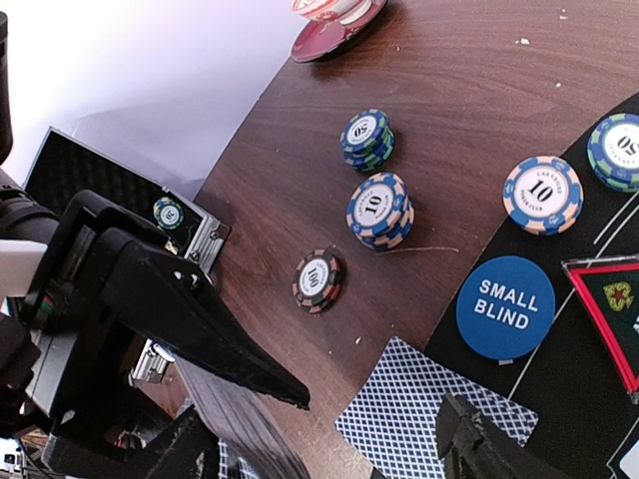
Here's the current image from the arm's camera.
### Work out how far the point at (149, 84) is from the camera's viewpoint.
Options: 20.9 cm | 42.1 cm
42.1 cm

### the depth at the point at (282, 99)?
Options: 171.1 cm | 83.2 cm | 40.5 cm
40.5 cm

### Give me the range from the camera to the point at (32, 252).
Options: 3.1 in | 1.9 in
3.1 in

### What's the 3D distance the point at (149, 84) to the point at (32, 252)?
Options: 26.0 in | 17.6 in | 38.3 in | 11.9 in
17.6 in

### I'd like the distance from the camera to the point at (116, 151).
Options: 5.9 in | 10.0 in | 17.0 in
17.0 in

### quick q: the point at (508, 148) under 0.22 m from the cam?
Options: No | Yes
Yes

